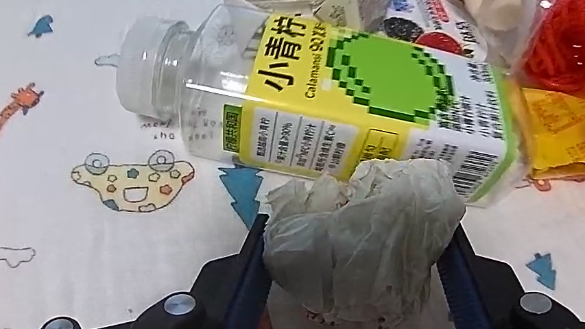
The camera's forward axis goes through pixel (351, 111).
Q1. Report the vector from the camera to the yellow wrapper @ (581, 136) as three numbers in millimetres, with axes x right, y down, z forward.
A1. (113, 9, 187)

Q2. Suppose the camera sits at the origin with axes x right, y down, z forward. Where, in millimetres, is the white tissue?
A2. (1, 32, 102)

